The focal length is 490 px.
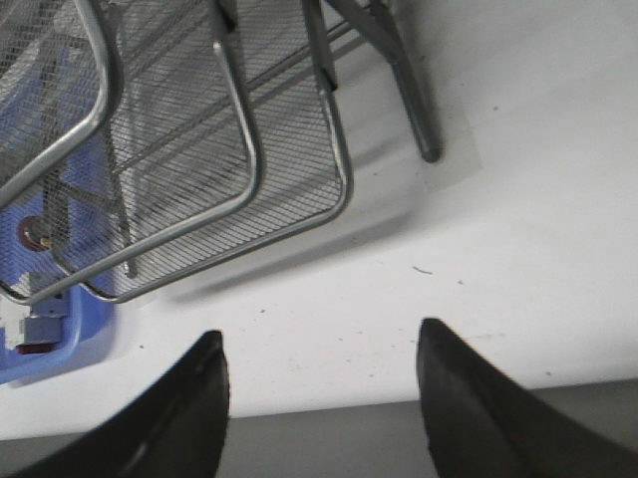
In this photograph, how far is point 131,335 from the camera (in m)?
0.426

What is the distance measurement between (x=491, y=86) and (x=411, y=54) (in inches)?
2.07

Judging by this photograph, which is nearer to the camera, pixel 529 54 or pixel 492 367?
pixel 492 367

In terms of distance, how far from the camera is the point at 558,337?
209mm

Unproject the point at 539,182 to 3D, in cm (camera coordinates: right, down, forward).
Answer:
(10.0, -2.0, 22.1)

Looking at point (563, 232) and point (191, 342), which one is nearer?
point (563, 232)

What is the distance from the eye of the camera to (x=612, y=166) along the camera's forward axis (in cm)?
20.4

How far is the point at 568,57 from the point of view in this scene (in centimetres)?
22.1

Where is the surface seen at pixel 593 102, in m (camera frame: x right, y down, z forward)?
(0.119, -0.054, 0.212)

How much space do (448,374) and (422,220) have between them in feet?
0.562

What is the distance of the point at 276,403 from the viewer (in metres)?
0.302

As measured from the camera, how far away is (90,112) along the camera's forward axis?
15.5 cm

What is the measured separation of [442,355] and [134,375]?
15.00 inches

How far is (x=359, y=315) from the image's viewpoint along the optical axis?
0.272 m

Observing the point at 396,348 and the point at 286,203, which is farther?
the point at 286,203

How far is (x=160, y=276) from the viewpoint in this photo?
34.2 cm

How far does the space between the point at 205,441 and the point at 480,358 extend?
5.4cm

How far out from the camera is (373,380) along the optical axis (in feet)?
0.860

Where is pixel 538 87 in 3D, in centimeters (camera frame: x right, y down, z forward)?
(10.2, -6.4, 22.7)

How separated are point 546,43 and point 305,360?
0.209 metres

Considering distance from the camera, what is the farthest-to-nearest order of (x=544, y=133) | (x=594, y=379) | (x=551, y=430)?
(x=544, y=133), (x=594, y=379), (x=551, y=430)

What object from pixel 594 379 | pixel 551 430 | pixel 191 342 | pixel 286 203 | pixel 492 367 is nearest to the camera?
pixel 551 430

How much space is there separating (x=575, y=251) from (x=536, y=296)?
0.082 feet
